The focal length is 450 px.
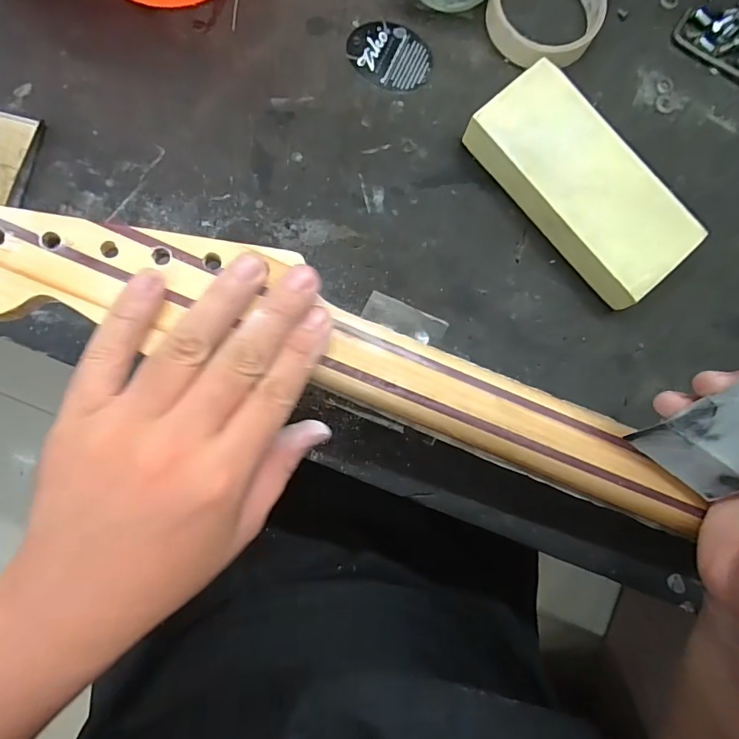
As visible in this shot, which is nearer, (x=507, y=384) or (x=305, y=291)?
(x=305, y=291)

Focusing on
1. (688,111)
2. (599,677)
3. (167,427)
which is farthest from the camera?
(599,677)

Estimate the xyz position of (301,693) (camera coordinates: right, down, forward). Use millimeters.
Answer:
(-38, 180, 253)

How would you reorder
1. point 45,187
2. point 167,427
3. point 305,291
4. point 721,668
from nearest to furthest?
point 167,427
point 305,291
point 721,668
point 45,187

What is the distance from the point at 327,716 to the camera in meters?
0.24

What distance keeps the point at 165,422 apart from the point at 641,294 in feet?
0.99

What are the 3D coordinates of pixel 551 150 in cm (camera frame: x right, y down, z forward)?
(12.4, -14.9, 31.0)

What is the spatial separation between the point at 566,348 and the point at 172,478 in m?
0.28

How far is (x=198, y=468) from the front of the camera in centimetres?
19.2

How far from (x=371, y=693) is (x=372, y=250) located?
0.28 m

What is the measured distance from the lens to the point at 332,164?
0.34 meters

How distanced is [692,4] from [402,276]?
327 mm

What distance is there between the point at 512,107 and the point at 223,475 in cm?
29.9

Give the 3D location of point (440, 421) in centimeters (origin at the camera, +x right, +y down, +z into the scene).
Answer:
(4.0, 2.9, 25.5)

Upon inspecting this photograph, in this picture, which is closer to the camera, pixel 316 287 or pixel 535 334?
pixel 316 287

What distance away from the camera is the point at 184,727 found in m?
0.26

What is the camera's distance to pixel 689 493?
0.852 ft

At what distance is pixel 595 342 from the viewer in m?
0.33

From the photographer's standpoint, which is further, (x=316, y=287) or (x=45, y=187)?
(x=45, y=187)

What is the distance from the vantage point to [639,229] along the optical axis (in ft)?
1.02

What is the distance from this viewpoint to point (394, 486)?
0.32 meters

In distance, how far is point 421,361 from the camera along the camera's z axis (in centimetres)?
25.0

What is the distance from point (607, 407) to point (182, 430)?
284mm
